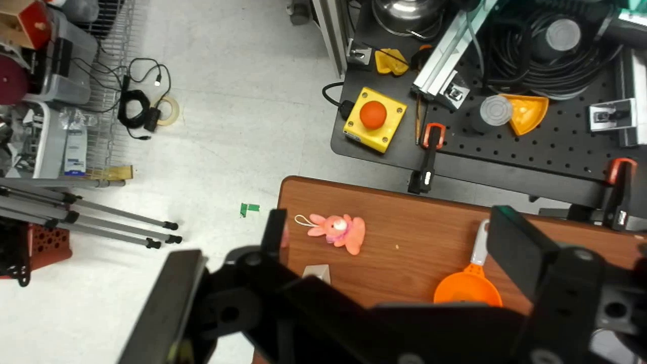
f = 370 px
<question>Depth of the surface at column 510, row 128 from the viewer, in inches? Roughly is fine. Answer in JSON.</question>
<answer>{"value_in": 22}</answer>
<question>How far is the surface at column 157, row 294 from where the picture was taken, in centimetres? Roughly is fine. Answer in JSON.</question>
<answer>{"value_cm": 10}</answer>
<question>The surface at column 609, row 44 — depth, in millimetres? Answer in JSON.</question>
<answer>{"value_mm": 513}</answer>
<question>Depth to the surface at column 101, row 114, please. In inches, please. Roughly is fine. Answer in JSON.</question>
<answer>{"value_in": 55}</answer>
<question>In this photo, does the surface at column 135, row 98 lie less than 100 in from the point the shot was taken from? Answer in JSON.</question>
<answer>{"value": true}</answer>
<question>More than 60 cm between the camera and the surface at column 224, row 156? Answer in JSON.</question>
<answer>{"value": true}</answer>
